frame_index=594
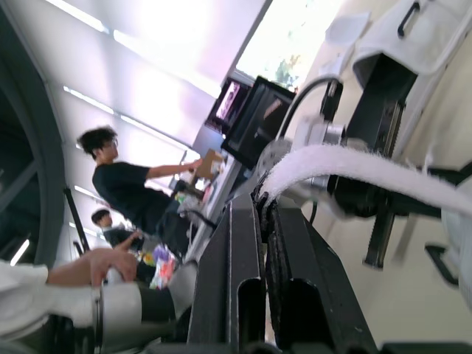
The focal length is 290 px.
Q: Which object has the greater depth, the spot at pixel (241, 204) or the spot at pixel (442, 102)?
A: the spot at pixel (442, 102)
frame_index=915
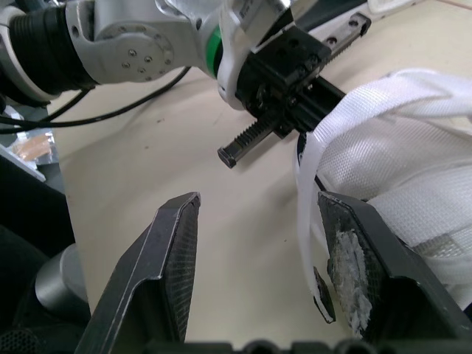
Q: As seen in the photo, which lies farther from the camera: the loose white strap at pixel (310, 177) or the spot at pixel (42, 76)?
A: the spot at pixel (42, 76)
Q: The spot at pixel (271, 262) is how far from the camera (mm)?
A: 159 mm
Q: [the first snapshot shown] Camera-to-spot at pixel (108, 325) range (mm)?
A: 285 mm
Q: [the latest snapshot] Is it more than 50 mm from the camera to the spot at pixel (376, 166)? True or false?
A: true
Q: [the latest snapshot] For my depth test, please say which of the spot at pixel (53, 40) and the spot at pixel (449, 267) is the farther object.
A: the spot at pixel (53, 40)
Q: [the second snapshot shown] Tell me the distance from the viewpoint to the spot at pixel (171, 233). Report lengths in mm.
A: 72 mm
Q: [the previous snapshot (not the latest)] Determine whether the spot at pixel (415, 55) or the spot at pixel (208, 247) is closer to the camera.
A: the spot at pixel (208, 247)
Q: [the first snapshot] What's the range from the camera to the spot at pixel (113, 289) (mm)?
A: 314 mm
